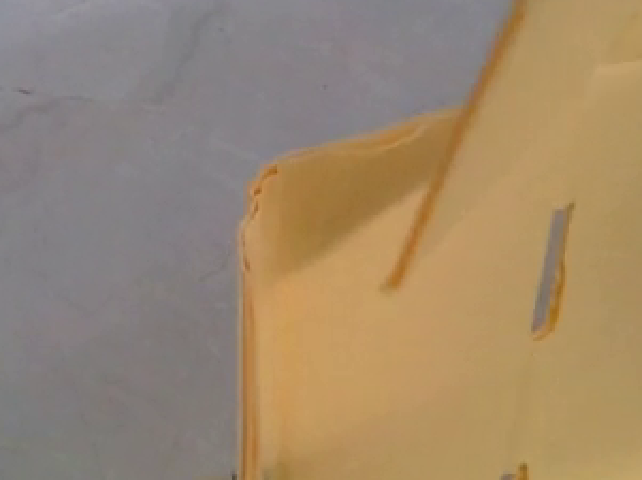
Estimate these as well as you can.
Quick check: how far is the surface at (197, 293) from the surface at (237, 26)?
About 8.0 centimetres

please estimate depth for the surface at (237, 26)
About 22.0 centimetres

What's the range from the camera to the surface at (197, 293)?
About 17.9 centimetres

